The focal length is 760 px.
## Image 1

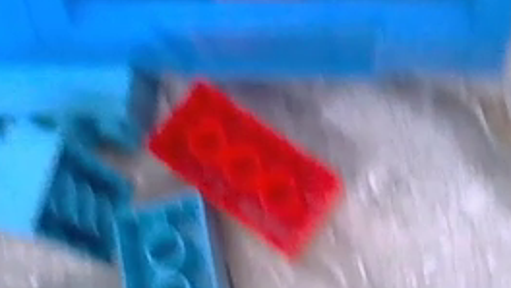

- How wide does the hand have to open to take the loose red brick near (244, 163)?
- 33 mm
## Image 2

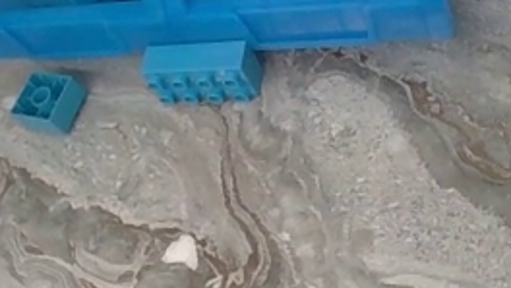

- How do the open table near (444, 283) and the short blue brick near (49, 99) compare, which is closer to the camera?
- the open table
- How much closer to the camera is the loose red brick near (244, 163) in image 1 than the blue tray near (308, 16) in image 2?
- 136 mm
